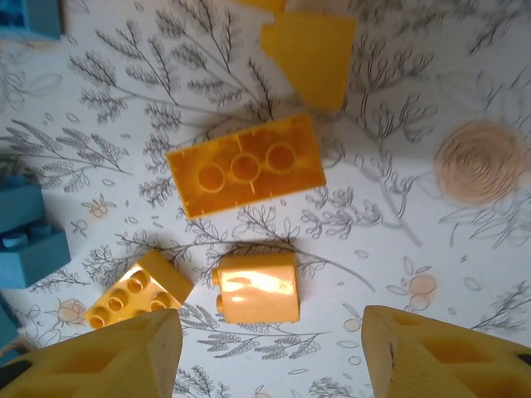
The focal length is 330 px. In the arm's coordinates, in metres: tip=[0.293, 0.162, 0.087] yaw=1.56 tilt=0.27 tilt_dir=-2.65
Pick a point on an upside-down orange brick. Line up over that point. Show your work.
Upside-down orange brick: pixel (245, 166)
Where the gripper would land: (289, 238)
Offset right in the image ≈ -0.017 m
Offset up in the image ≈ 0.040 m
Image right, in the arm's axes = (cos(yaw), sin(yaw)) = (cos(1.56), sin(1.56)) = (0.011, 1.000)
Image up, in the arm's axes = (-sin(yaw), cos(yaw)) = (-1.000, 0.011)
Move = offset right * image right + offset up * image up = -0.017 * (0.011, 1.000) + 0.040 * (-1.000, 0.011) = (-0.040, -0.017) m
Goal = tip + move = (0.293, 0.162) + (-0.040, -0.017) = (0.253, 0.145) m
Distance to move = sqrt((-0.040)^2 + (-0.017)^2) = 0.043 m
Lined up to begin with (within 0.02 m)? 0.043 >= 0.02, so no
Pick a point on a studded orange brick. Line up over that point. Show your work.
Studded orange brick: pixel (137, 299)
Where the gripper would land: (289, 238)
Offset right in the image ≈ -0.076 m
Offset up in the image ≈ -0.028 m
Image right, in the arm's axes = (cos(yaw), sin(yaw)) = (cos(1.56), sin(1.56)) = (0.011, 1.000)
Image up, in the arm's axes = (-sin(yaw), cos(yaw)) = (-1.000, 0.011)
Move = offset right * image right + offset up * image up = -0.076 * (0.011, 1.000) + (-0.028) * (-1.000, 0.011) = (0.027, -0.076) m
Goal = tip + move = (0.293, 0.162) + (0.027, -0.076) = (0.320, 0.086) m
Distance to move = sqrt(0.027^2 + (-0.076)^2) = 0.081 m
Lined up to begin with (within 0.02 m)? 0.081 >= 0.02, so no
